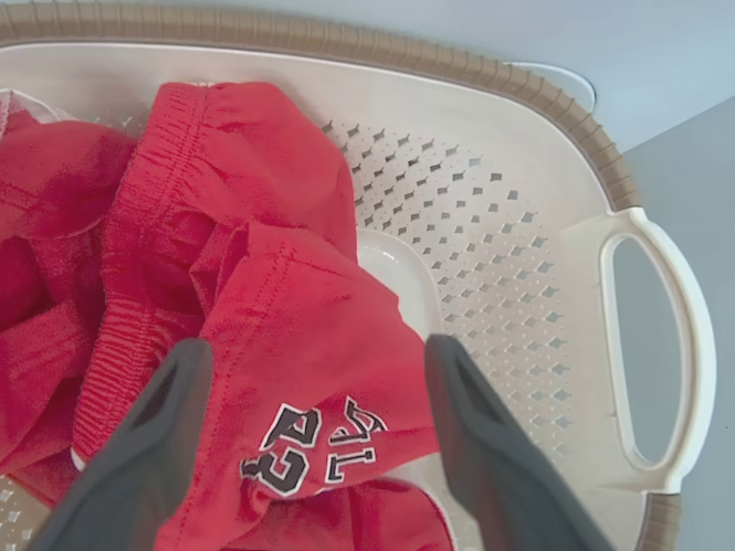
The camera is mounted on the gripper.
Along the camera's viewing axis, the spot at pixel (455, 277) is 273 millimetres out.
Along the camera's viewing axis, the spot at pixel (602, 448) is 208 millimetres out.
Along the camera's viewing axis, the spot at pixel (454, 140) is 242 millimetres out.
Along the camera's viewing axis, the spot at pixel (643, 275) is 446 millimetres out.
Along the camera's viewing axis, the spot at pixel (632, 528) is 195 millimetres out.
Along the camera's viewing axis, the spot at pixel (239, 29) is 191 millimetres out.
